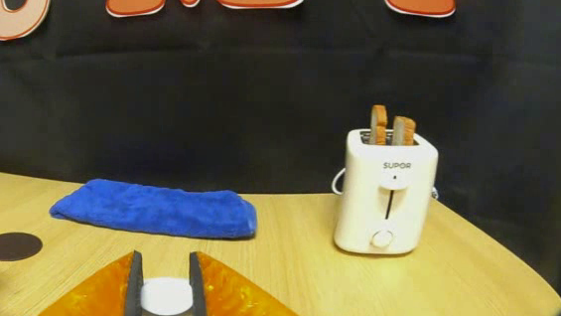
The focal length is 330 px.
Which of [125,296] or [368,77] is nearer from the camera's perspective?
[125,296]

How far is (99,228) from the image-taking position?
0.420 metres

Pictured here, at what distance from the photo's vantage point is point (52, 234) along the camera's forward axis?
37.0 cm

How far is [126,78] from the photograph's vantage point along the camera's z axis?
508mm

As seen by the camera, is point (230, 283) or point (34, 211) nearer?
point (230, 283)

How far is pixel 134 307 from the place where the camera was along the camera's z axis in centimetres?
9.7

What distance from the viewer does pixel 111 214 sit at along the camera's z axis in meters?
0.441

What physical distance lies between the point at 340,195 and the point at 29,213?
56.9 cm

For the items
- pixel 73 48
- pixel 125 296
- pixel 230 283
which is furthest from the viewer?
pixel 73 48

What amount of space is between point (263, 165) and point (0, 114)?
61.1 cm

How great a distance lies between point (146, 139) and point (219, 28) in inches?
10.56

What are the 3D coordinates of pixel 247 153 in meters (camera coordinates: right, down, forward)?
(-0.058, -0.009, 0.567)

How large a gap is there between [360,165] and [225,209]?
228mm

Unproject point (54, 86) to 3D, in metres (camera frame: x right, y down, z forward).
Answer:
(-0.446, -0.158, 0.503)

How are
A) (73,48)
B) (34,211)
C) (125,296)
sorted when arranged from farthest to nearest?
(73,48) → (34,211) → (125,296)

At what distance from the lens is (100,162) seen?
562 millimetres

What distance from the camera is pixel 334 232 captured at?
1.539ft

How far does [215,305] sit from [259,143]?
0.463 meters

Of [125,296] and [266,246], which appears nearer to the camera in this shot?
[125,296]

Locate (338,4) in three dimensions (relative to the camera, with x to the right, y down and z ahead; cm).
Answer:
(11.4, -26.9, 46.3)

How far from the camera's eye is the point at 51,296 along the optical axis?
0.246 m

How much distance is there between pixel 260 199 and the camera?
1.924 ft
